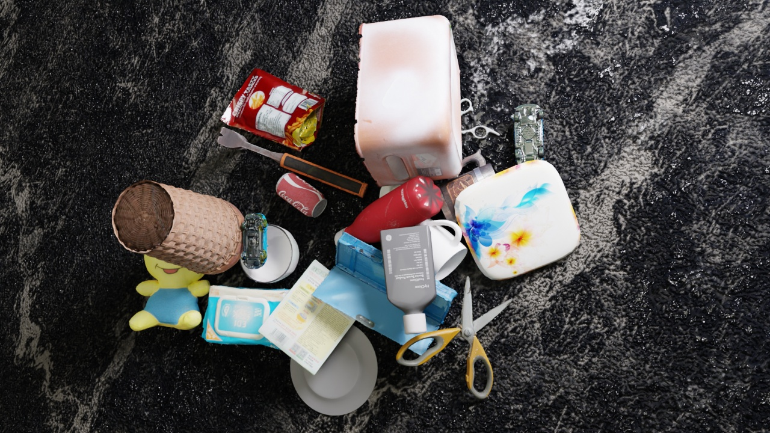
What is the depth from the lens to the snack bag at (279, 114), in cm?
112.9
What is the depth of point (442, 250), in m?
0.937
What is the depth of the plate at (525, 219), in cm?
94.0
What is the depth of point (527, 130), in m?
0.961
